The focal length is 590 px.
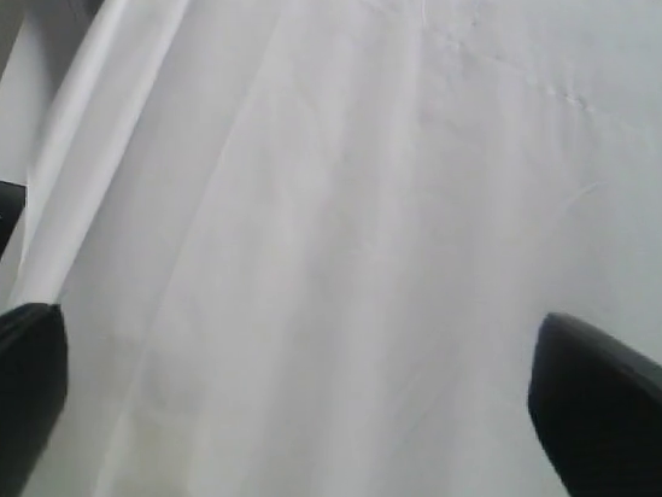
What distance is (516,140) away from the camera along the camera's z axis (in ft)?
2.602

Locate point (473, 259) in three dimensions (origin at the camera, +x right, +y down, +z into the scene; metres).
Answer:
(0.174, 0.014, 0.738)

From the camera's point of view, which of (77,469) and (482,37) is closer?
(77,469)

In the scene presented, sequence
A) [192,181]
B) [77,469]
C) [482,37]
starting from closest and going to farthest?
[77,469] → [192,181] → [482,37]

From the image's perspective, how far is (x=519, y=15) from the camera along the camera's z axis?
2.812 feet

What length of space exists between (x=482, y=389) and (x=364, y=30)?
50.7 centimetres

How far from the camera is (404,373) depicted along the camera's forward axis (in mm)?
698

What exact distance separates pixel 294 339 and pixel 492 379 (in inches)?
9.35

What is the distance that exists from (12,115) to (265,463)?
104.8 centimetres

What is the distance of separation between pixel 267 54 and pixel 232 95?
84mm

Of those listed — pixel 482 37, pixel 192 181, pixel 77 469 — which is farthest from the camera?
pixel 482 37

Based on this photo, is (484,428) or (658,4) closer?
(484,428)

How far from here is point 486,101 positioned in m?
0.813

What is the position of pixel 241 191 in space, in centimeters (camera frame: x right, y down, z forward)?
(-11.1, -7.1, 73.0)

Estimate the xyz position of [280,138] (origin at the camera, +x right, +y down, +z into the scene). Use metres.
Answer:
(-0.066, -0.143, 0.761)

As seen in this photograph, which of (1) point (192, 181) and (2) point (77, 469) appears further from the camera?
(1) point (192, 181)

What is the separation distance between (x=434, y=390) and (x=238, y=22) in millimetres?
546

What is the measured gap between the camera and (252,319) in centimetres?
68.7

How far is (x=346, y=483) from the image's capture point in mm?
663

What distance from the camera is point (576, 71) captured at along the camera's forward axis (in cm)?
82.8

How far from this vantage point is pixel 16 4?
1.321 metres

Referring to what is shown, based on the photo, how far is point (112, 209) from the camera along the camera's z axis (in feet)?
2.281

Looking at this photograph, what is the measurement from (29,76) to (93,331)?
3.014 ft
